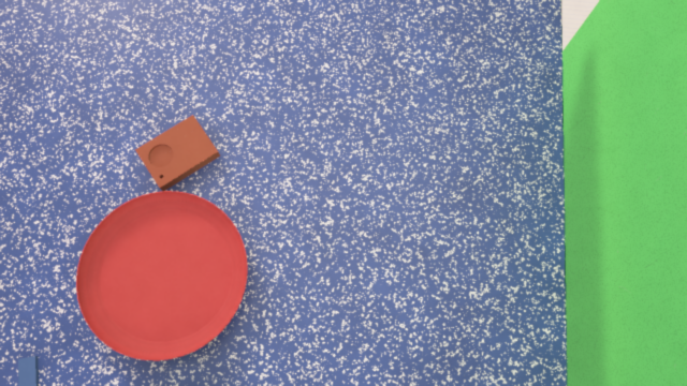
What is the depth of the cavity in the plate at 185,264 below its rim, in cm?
1.6 cm
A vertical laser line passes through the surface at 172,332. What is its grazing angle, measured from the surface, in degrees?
90°
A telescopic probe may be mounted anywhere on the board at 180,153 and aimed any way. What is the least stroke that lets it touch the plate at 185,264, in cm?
0.8 cm
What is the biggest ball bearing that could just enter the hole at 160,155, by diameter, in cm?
2.8 cm
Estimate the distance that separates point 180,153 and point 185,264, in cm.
12.6 cm
